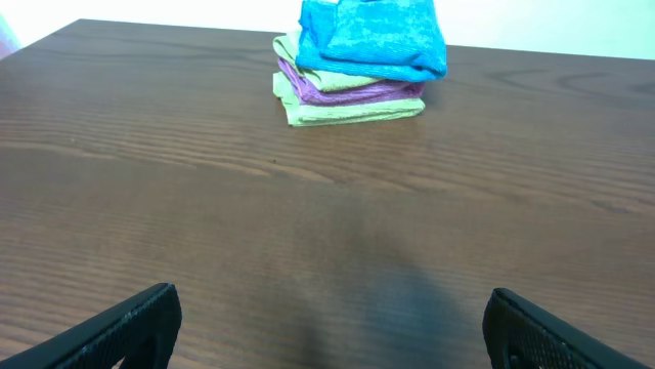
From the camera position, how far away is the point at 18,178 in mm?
310

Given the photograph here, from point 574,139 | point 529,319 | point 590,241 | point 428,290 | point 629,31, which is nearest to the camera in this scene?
point 529,319

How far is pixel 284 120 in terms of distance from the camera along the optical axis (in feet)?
1.258

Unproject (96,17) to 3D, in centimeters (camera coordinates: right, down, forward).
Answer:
(-43.1, -30.9, 60.8)

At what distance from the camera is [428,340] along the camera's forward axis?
214 millimetres

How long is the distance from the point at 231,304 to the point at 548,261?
24.1cm

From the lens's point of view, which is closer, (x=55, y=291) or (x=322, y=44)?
(x=55, y=291)

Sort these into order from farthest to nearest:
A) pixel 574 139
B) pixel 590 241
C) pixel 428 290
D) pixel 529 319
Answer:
pixel 574 139, pixel 590 241, pixel 428 290, pixel 529 319

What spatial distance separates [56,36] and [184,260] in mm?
536

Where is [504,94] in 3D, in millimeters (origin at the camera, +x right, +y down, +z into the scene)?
(229, -119, 435)

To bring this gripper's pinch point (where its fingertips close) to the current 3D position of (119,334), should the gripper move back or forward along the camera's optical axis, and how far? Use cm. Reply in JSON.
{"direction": "back", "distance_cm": 2.5}

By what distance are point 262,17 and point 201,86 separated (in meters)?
0.224

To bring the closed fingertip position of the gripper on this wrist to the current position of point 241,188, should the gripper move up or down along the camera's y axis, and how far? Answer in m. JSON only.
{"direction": "up", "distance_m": 0.031}

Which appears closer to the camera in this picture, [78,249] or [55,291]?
[55,291]

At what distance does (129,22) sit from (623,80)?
80.4 cm

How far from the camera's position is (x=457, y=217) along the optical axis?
0.941 ft

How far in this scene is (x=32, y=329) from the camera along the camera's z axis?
21.4 cm

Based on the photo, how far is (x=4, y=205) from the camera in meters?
0.286

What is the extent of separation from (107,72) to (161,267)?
352mm

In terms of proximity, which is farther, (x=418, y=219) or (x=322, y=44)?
(x=322, y=44)

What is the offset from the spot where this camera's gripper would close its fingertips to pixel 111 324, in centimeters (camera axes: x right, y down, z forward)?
(-4.5, -0.5, -2.7)

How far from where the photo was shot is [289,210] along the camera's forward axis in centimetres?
28.9

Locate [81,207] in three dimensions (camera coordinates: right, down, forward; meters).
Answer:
(-0.216, 0.020, 0.286)

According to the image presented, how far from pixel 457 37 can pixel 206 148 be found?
455 millimetres

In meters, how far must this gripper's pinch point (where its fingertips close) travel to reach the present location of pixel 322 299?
0.145

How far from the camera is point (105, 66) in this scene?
471mm

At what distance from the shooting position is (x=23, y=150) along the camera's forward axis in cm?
33.8
